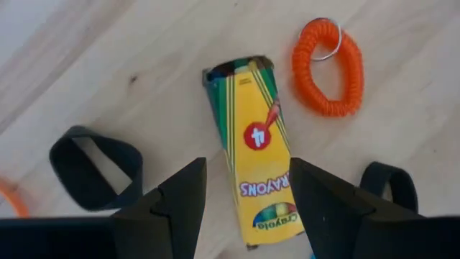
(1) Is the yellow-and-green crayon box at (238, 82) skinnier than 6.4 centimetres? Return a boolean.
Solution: True
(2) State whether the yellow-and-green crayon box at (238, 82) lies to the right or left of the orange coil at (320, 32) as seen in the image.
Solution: Left
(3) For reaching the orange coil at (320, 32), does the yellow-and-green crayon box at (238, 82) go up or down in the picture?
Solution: Up
